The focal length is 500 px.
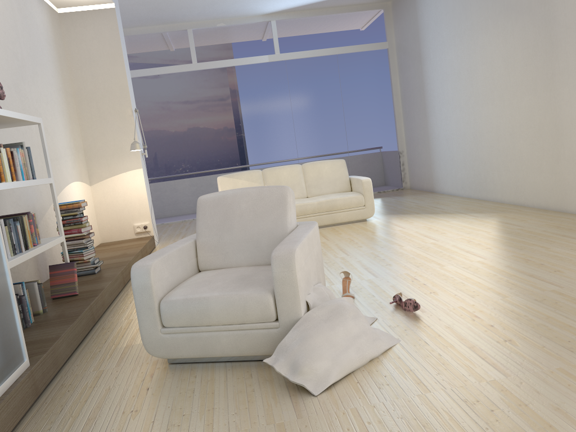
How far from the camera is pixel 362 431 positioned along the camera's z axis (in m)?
1.84

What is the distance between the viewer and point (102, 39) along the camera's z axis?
6480mm

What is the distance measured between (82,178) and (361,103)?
548cm

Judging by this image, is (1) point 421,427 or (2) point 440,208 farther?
(2) point 440,208

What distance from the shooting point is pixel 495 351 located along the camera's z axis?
2.34 metres

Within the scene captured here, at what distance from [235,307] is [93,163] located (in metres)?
4.85

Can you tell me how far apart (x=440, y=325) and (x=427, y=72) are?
256 inches

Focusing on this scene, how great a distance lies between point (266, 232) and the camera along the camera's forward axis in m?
3.05

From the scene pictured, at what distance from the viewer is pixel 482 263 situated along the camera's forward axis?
152 inches

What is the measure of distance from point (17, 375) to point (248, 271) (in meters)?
1.26

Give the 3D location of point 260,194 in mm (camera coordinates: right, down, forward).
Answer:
(-175, -136, 3127)

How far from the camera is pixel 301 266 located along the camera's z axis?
2.56m

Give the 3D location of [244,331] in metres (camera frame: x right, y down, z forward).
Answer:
(-0.22, 0.59, 2.56)

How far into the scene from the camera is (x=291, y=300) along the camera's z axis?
2.48 m

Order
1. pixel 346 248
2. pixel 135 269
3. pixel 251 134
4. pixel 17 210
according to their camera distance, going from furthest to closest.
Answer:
pixel 251 134, pixel 346 248, pixel 17 210, pixel 135 269

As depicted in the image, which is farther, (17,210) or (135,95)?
(135,95)

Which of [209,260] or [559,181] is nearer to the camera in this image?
[209,260]

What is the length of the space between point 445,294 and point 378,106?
7.00 m

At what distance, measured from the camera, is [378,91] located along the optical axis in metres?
9.65

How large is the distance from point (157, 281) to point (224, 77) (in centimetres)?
1424

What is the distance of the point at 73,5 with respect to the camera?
20.8 feet

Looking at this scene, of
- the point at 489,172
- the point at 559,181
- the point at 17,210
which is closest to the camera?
the point at 17,210

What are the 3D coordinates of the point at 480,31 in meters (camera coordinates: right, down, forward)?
(2.53, -2.42, 6.54)
